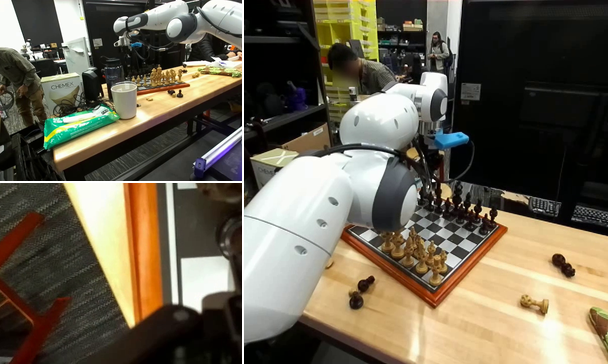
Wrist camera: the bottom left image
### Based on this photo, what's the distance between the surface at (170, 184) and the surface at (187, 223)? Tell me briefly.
The distance of the surface at (170, 184) from the surface at (187, 223) is about 2.3 centimetres.

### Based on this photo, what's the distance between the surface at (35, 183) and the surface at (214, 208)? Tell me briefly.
The distance of the surface at (35, 183) from the surface at (214, 208) is about 112.2 centimetres.

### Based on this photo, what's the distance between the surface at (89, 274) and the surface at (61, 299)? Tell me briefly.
The distance of the surface at (89, 274) from the surface at (61, 299) is about 11.7 centimetres.

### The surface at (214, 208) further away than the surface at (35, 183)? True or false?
false

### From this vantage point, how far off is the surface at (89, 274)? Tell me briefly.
The estimated depth of the surface at (89, 274) from the camera is 138.8 centimetres.

